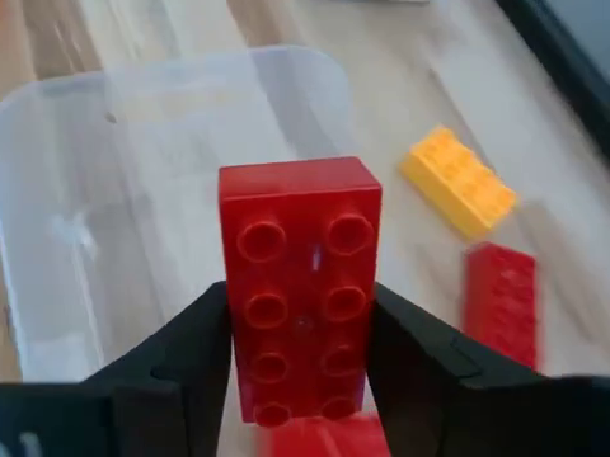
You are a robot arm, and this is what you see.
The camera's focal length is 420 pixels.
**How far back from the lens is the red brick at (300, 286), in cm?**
8.7 centimetres.

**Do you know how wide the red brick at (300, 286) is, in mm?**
31 millimetres.

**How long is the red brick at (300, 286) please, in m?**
0.060 metres.

